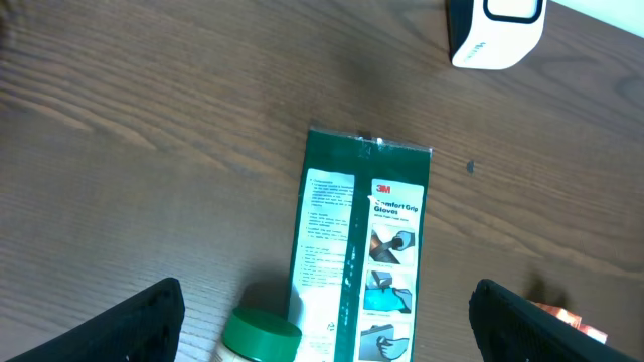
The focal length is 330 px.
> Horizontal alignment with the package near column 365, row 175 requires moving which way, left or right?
right
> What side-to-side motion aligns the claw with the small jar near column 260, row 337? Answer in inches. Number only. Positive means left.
+2.0
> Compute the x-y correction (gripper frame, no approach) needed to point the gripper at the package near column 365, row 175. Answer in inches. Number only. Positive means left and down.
(-1.7, +3.1)
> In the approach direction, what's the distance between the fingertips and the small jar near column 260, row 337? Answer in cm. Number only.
10.4
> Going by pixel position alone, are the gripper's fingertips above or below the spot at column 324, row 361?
above
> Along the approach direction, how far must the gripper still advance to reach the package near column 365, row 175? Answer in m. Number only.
0.249
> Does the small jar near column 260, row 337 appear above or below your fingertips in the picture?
below
